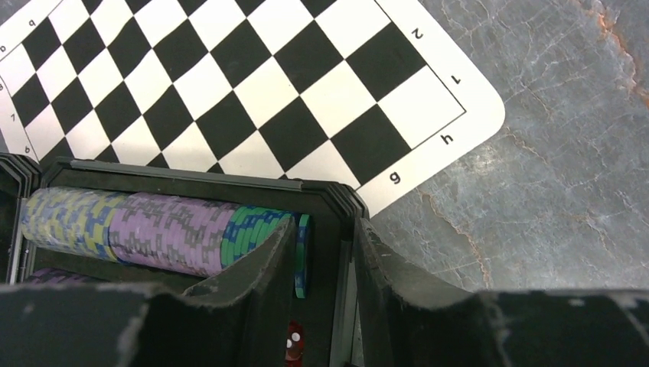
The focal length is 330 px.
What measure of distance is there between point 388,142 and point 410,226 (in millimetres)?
52

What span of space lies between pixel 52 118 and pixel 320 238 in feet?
0.93

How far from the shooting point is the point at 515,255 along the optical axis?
17.8 cm

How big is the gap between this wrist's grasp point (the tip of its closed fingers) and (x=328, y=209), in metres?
0.01

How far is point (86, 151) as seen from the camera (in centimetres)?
27.1

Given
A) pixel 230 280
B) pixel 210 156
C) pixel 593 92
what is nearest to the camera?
pixel 230 280

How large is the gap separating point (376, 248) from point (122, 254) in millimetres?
142

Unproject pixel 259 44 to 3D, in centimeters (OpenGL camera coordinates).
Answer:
(-5.0, 9.8, -23.1)

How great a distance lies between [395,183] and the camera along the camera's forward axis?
0.648 feet

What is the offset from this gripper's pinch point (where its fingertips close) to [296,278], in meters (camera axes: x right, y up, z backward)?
(-0.013, -0.024, -0.001)

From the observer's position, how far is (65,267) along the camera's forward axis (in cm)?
19.8

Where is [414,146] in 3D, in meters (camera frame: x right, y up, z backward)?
(0.050, 0.023, -0.196)

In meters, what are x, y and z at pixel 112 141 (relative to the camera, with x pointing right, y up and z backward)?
(-0.175, 0.034, -0.263)

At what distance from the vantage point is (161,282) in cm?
17.7

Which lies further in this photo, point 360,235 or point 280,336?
point 360,235

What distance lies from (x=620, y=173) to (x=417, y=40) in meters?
0.13

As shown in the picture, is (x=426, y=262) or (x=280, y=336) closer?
(x=280, y=336)

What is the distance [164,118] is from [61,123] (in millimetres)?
110

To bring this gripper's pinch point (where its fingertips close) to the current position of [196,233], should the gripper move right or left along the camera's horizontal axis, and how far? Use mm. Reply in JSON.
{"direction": "left", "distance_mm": 61}

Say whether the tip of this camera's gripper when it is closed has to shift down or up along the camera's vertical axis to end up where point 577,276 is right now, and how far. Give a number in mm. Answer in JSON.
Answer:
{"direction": "down", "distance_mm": 29}

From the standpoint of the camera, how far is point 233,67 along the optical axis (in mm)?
236

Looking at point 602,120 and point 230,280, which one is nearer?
point 230,280

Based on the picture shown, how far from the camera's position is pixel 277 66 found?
22.6cm

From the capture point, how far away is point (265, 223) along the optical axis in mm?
152

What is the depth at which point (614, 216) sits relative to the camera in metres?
0.17

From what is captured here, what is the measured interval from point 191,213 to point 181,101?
0.402ft

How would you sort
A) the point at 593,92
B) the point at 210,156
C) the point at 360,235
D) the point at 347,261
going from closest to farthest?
1. the point at 360,235
2. the point at 347,261
3. the point at 593,92
4. the point at 210,156
